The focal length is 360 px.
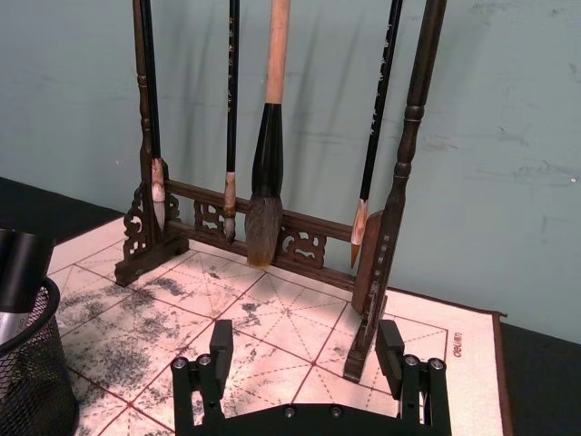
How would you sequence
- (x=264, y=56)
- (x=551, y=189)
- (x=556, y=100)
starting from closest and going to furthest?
(x=556, y=100) → (x=551, y=189) → (x=264, y=56)

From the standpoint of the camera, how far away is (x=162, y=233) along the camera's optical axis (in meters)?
0.375

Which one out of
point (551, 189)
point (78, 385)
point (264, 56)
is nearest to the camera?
point (78, 385)

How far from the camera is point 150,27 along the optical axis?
0.296 m

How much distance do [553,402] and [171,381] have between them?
287 millimetres

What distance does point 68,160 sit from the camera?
1.839ft

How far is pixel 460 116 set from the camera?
0.329 metres

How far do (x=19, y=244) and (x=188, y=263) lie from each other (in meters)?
0.221

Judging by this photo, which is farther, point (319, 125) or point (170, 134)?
point (170, 134)

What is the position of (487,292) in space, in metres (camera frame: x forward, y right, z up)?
(0.370, 0.208, -0.077)

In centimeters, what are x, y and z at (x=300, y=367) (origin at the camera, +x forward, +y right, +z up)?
(28.7, 0.9, -12.0)

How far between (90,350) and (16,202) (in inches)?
15.29

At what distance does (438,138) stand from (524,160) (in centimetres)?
7.6

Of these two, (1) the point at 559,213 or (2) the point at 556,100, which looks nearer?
(2) the point at 556,100

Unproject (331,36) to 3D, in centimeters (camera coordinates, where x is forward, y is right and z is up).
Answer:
(35.2, 4.3, 17.9)

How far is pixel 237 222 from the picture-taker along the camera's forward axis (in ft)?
1.277

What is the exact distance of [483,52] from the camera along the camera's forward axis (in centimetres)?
30.6

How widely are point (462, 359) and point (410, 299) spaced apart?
0.087 metres

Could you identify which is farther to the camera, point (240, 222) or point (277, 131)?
point (240, 222)

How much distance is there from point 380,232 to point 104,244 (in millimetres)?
344

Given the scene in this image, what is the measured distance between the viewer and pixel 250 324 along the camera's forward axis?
329 mm

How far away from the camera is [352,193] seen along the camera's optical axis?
15.58 inches

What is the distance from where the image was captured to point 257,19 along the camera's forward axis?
374 mm
